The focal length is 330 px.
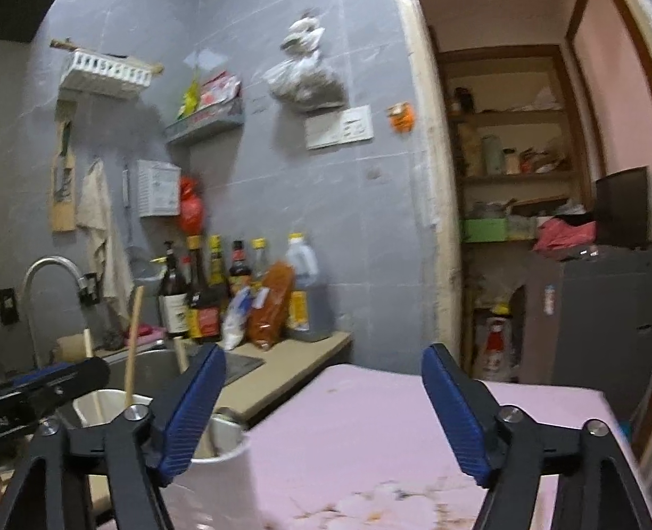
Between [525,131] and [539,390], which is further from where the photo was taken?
[525,131]

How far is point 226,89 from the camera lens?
0.816m

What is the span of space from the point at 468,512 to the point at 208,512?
221 millimetres

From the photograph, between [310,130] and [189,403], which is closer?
[189,403]

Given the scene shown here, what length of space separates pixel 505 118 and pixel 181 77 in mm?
1743

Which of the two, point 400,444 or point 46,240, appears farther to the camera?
point 46,240

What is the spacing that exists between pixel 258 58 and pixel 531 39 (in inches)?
68.13

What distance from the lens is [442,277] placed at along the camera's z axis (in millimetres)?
695

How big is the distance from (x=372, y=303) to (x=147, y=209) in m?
0.642

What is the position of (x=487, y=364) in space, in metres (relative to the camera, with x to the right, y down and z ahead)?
(0.809, 0.500, 1.448)

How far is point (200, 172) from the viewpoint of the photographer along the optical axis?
0.972 meters

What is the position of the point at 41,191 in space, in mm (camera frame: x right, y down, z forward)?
(-675, -172, 543)

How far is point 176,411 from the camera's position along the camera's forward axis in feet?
0.258

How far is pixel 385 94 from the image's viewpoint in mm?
688

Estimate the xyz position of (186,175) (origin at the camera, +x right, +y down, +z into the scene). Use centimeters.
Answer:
(-45.4, -29.0, 97.3)

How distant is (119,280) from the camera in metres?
0.697

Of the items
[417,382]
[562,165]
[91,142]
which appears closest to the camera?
[417,382]

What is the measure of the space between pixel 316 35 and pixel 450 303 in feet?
2.355

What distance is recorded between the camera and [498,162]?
167.0 centimetres

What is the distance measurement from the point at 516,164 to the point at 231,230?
1630 mm

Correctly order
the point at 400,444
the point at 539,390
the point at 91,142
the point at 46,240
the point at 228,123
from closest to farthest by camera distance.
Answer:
the point at 400,444 < the point at 539,390 < the point at 46,240 < the point at 91,142 < the point at 228,123

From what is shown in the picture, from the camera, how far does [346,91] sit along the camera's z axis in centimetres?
72.7

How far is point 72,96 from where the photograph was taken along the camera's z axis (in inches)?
22.77
